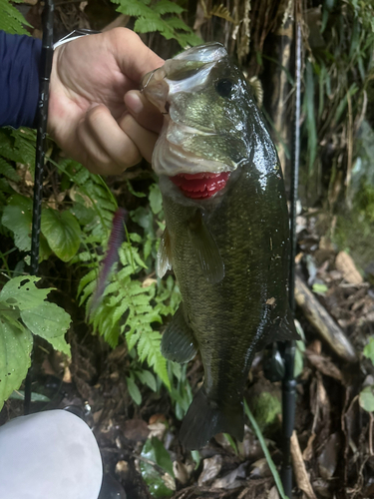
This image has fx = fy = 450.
Work out how far the fallen branch at <323, 322> is from the camera's viewpoint. Answer in mm. Just the number. 512
Work out how far pixel <332, 68> is from the camera's viewpoint. Answer in mm. Just the number. 505
Work out how far pixel <335, 391> is from the camera's viewpoint. Answer in mm. Just the number. 496
Work out how far pixel <77, 85> is from the camera's viewpoint. Answer in mm. Just the number. 269
